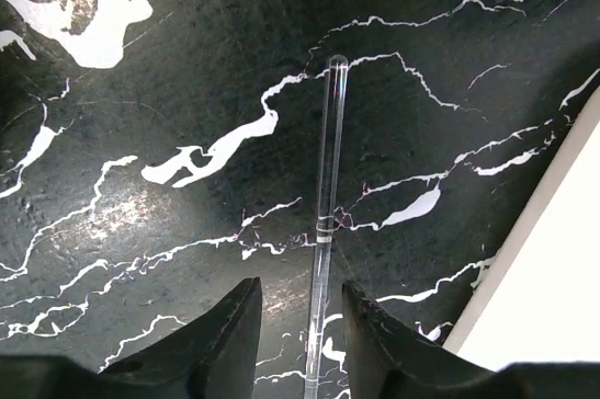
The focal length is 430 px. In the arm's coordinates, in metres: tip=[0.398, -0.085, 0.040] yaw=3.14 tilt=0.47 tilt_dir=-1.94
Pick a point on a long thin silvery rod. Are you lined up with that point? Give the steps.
Long thin silvery rod: at (337, 76)
Spot straight below the gripper: (288, 252)
Offset right in the image ~ 0.018 m
Offset up in the image ~ 0.068 m
Image right, in the arm's axes = (cos(yaw), sin(yaw)) = (cos(3.14), sin(3.14)) = (-1.000, 0.002)
Image up, in the arm's axes = (-sin(yaw), cos(yaw)) = (-0.002, -1.000)
Move = offset right * image right + offset up * image up = 0.018 * (-1.000, 0.002) + 0.068 * (-0.002, -1.000) = (-0.018, -0.068) m
Target = tip + move = (0.398, -0.085) + (-0.018, -0.068) = (0.380, -0.153) m
Length of the move = sqrt((-0.018)**2 + (-0.068)**2) = 0.070 m
Lined up (within 0.02 m)? 0.070 >= 0.02, so no
